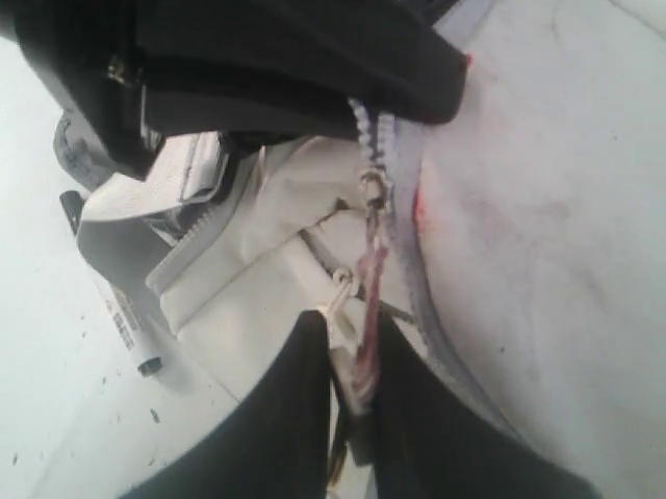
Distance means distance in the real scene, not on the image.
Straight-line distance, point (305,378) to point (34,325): 29.4 cm.
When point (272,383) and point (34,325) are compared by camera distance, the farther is point (34,325).
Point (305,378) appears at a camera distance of 8.8 cm.
